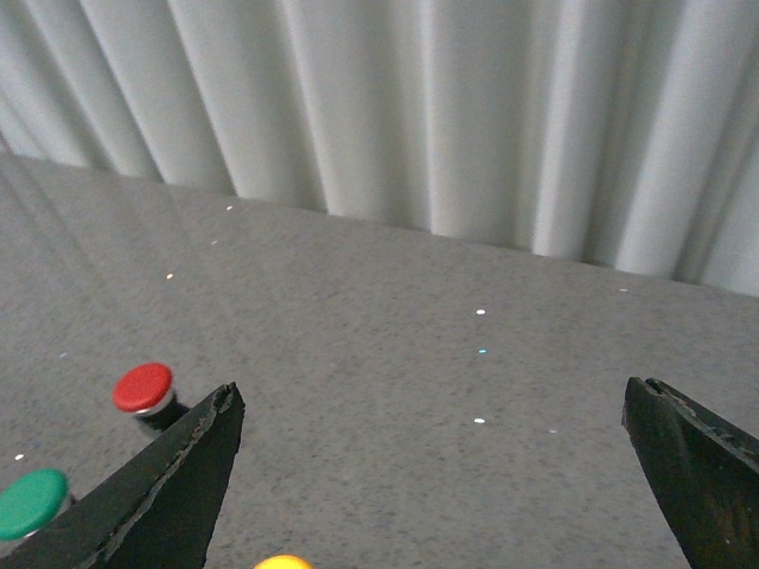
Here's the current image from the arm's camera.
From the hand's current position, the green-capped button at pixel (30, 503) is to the left.
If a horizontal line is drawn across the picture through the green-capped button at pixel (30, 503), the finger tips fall above it.
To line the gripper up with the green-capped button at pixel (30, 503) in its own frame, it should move 0.20 meters left and 0.16 meters down.
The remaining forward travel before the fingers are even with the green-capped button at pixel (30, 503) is 0.09 meters.
